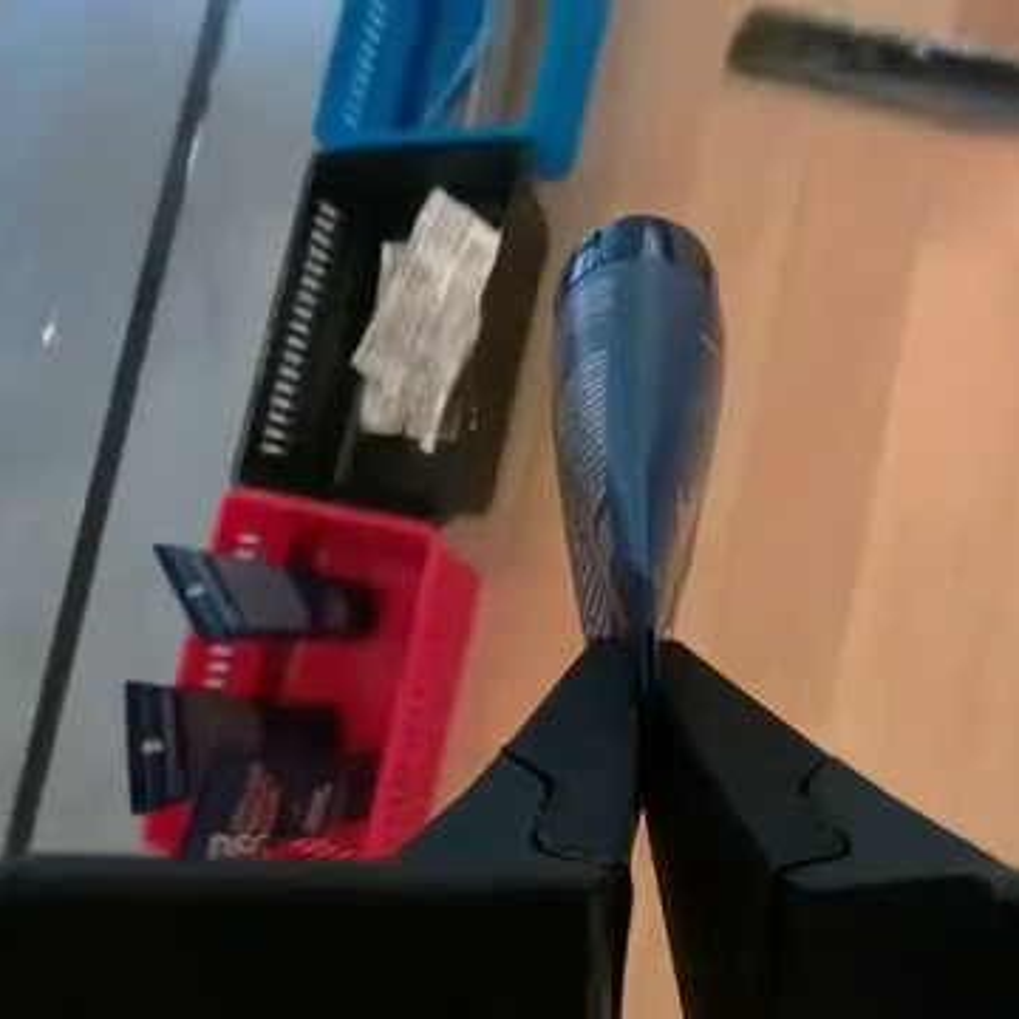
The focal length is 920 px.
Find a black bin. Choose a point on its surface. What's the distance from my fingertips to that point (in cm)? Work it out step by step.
Where the fingertips would meet: pixel (631, 679), depth ≈ 11.0 cm
Black bin: pixel (386, 326), depth ≈ 41.6 cm
Ahead = object depth - fingertip depth = 41.6 - 11.0 = 30.6 cm
Right of the fingertips ≈ -8.3 cm
Down from the fingertips ≈ -10.6 cm
Total distance = √(ahead² + right² + down²) = √(30.6² + (-8.3)² + (-10.6)²) = 33.4 cm
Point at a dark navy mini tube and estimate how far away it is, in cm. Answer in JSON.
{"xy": [632, 414], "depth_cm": 11.4}
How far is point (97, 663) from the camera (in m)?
1.656
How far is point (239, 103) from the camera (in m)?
1.759
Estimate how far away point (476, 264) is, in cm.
38.6
